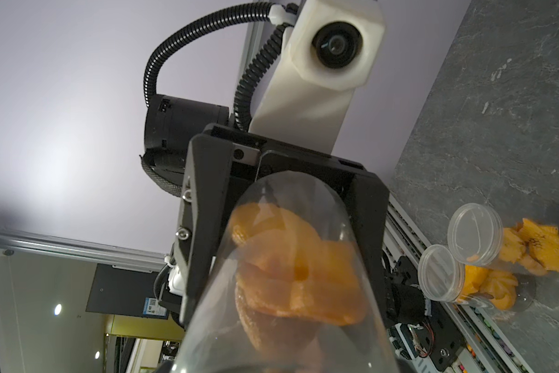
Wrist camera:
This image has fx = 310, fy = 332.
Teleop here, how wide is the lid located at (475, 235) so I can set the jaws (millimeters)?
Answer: 57 mm
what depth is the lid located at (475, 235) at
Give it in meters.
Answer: 0.334 m
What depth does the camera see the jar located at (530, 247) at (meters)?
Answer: 0.360 m
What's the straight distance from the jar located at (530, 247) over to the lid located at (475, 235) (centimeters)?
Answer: 8.6 cm
